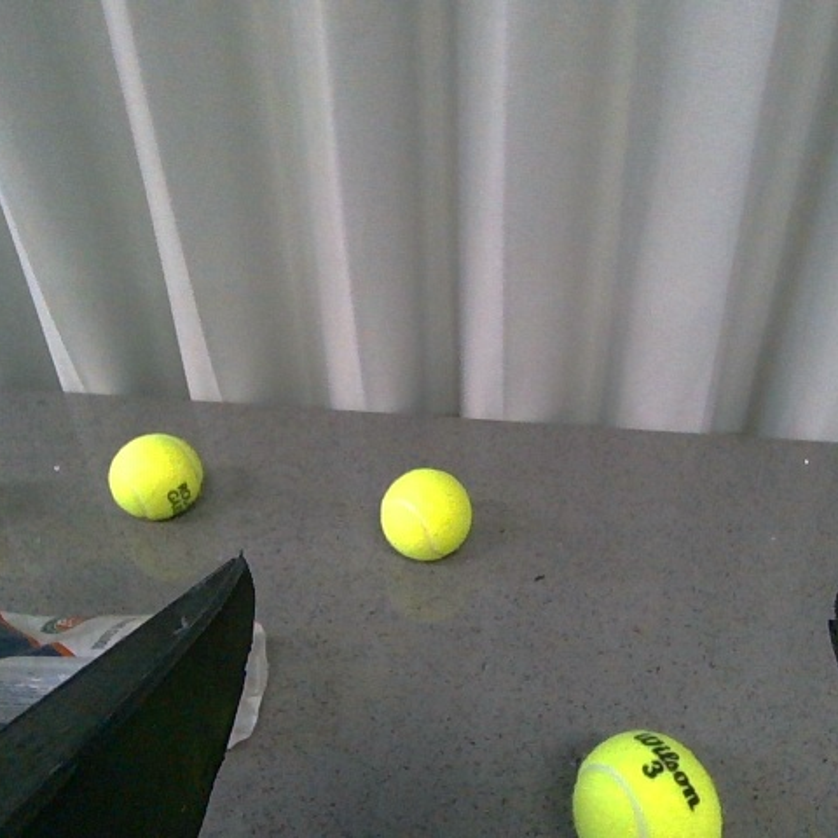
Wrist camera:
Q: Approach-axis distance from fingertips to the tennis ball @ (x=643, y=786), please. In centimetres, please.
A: ~10.9 centimetres.
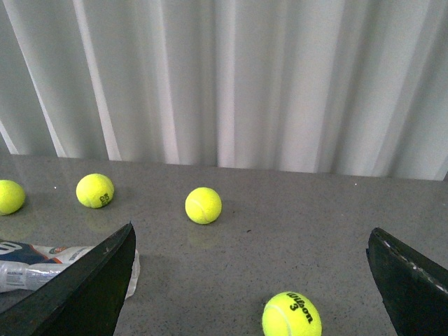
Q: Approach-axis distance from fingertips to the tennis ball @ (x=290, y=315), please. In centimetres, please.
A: ~11.0 centimetres.
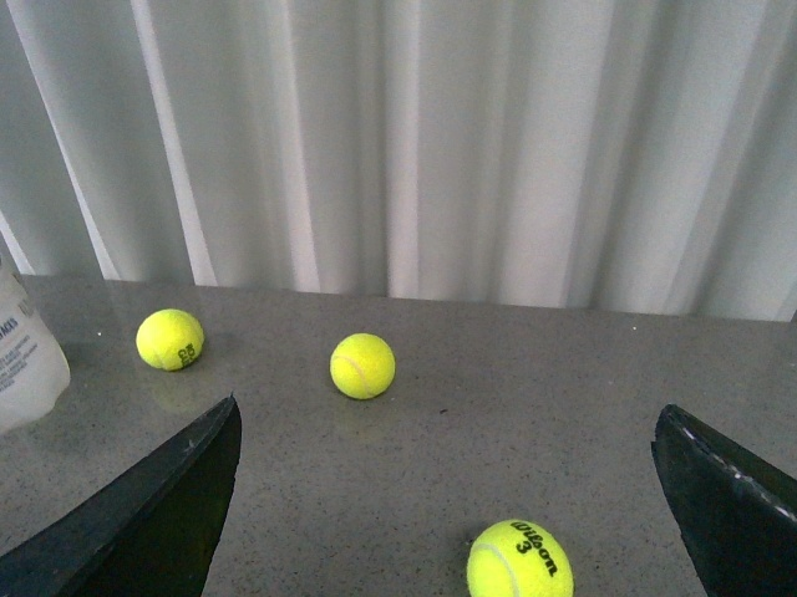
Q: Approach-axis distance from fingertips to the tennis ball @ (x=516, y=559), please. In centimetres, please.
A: ~10.9 centimetres.
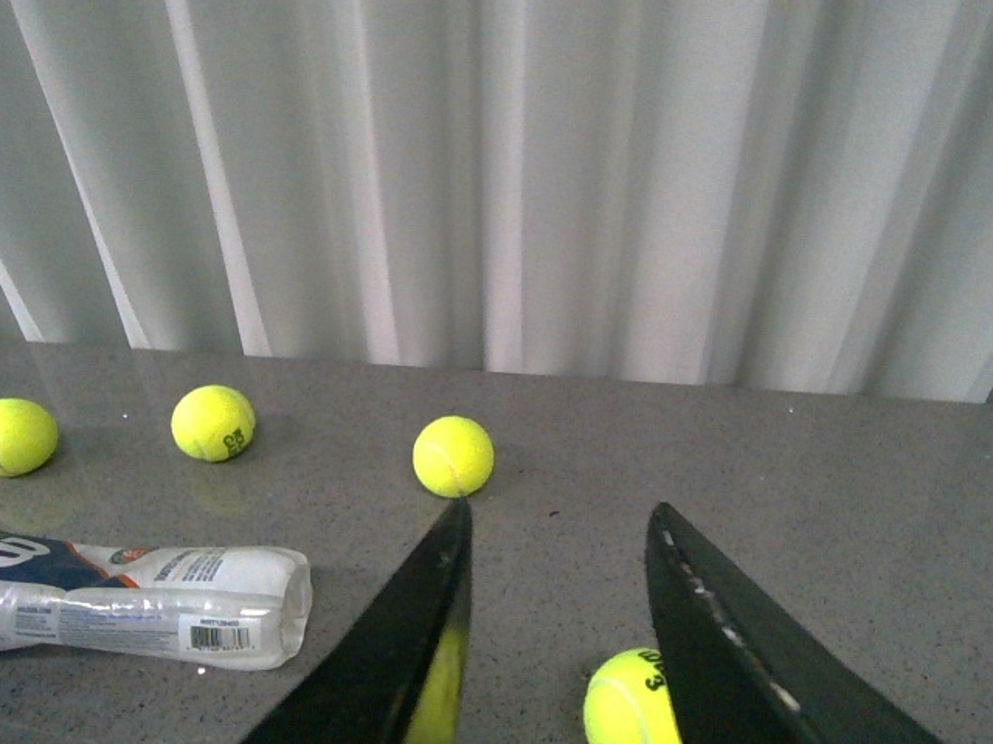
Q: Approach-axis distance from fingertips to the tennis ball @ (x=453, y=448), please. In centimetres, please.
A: ~32.7 centimetres.
